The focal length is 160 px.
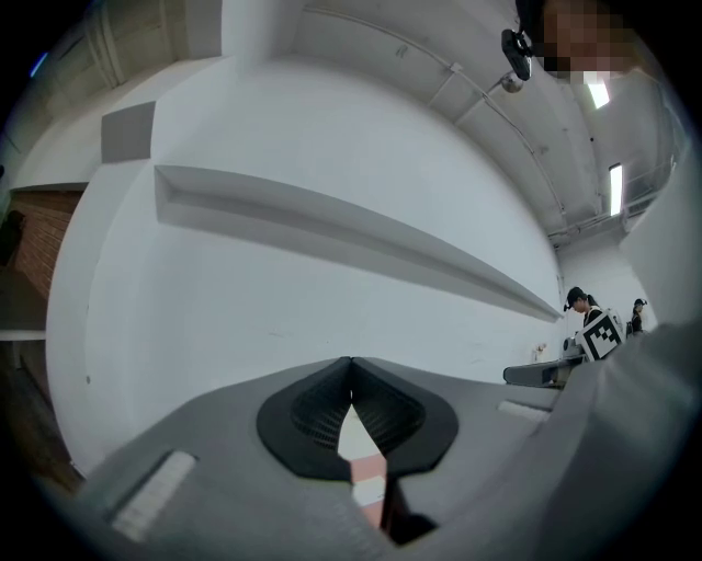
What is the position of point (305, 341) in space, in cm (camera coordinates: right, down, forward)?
(-15.5, 21.7, 53.7)

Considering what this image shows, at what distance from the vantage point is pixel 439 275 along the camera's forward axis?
32.16 inches

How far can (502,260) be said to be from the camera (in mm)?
827

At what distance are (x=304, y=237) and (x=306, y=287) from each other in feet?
0.648

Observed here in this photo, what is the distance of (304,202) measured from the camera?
536 mm

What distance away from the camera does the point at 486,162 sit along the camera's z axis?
1.233 metres

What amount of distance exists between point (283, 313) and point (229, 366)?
10.11 inches

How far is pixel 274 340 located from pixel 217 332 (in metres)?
0.196

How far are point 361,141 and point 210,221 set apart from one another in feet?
2.314

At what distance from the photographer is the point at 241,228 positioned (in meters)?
0.541

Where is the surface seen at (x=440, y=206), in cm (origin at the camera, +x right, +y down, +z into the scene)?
(41.3, -33.1, 67.4)

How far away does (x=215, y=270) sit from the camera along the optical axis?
0.482 metres

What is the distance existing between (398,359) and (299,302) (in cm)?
46.3

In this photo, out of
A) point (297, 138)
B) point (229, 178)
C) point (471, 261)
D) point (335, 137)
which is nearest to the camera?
point (229, 178)

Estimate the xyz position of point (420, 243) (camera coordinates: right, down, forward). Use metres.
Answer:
(0.311, -0.153, 0.695)

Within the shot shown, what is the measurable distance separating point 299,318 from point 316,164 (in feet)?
1.760

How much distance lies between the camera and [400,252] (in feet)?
2.484

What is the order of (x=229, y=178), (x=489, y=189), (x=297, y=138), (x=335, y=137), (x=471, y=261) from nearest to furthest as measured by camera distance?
1. (x=229, y=178)
2. (x=297, y=138)
3. (x=335, y=137)
4. (x=471, y=261)
5. (x=489, y=189)

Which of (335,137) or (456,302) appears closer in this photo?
(335,137)

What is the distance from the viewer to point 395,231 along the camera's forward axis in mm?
640

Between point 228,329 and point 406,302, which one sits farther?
point 406,302

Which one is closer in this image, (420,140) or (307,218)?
(307,218)

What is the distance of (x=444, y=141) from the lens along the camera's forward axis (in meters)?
0.944
